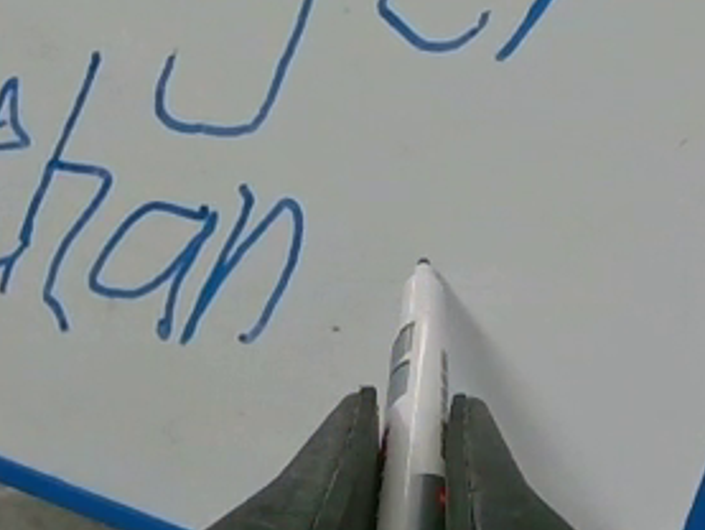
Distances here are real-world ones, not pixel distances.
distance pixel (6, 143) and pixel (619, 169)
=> 14.4 centimeters
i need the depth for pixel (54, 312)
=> 24.4 centimeters
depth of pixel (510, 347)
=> 22.2 centimeters
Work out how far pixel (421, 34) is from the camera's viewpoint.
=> 22.9 centimeters
